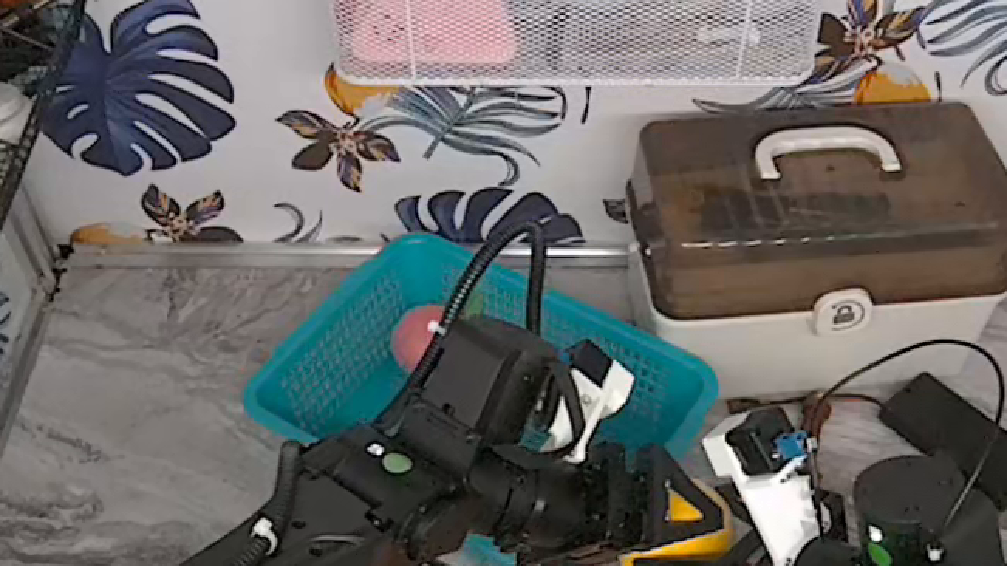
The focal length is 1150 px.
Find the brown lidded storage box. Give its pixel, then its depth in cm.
(829, 248), 96.3 cm
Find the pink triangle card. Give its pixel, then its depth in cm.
(430, 30), 90.4 cm
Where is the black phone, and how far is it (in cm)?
(928, 412), 109.0 cm
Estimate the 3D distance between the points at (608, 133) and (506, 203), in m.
0.141
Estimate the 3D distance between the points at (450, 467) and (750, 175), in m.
0.502
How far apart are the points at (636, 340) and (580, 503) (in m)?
0.347
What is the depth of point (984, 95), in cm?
112.0
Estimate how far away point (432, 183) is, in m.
1.216
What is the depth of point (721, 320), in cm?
99.1
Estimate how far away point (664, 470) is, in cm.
71.8
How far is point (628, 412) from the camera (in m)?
0.773
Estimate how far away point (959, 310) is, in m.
1.039
